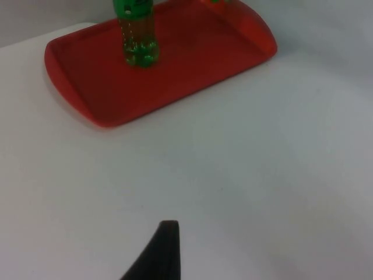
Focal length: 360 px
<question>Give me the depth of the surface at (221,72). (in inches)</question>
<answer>23.7</answer>
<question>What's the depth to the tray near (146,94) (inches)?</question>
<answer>22.4</answer>
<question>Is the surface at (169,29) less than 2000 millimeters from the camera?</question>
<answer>Yep</answer>
